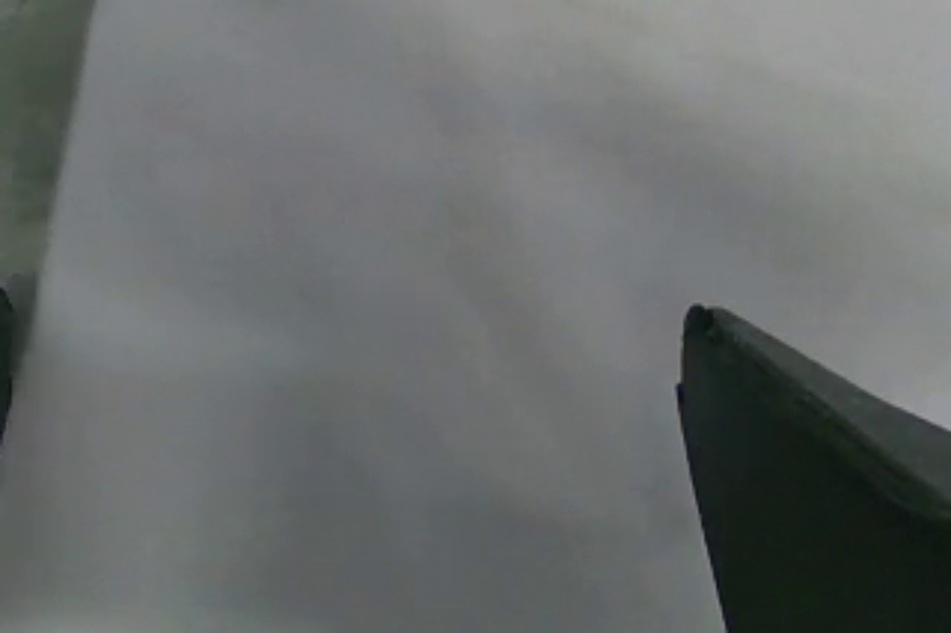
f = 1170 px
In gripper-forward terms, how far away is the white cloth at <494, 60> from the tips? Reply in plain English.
4.7cm along the approach axis.
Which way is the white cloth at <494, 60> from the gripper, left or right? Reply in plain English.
Right, that's it.
